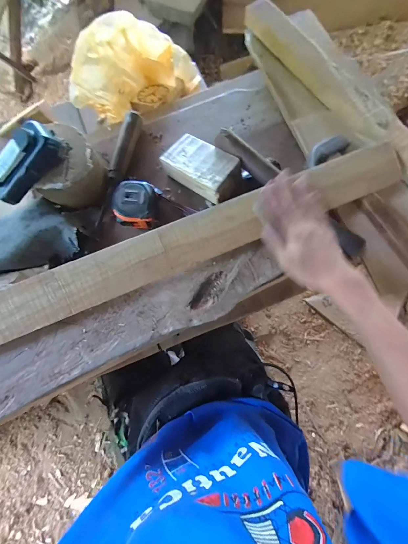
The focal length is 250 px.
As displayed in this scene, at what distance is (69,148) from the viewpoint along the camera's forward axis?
339mm

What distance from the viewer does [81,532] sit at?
0.722 ft

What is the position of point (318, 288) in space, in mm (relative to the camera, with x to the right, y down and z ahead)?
(136, 20, 298)

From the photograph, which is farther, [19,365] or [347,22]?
[347,22]

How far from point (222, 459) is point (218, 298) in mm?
185

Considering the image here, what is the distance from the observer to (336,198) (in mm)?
350

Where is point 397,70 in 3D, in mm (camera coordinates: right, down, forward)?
(943, -983, 1219)

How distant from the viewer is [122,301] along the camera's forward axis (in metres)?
0.336

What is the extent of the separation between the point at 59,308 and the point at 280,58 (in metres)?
0.553

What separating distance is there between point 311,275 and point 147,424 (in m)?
0.317

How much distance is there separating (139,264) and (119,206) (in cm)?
9.3

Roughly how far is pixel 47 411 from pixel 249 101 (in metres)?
1.309

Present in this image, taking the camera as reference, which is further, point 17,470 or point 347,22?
point 347,22

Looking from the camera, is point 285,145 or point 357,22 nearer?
point 285,145

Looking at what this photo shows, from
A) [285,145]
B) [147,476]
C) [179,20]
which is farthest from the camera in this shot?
[179,20]

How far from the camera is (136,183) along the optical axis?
14.33 inches

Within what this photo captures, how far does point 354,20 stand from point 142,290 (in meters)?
2.195

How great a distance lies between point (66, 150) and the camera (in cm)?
33.6

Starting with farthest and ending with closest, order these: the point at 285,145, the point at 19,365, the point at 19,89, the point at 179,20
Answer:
the point at 19,89 → the point at 179,20 → the point at 285,145 → the point at 19,365

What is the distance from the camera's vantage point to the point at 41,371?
0.320 m

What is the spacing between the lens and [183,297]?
1.108ft

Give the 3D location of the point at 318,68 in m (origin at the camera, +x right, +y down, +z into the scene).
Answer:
(0.193, -0.344, 0.422)

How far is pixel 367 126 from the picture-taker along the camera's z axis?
0.382 metres
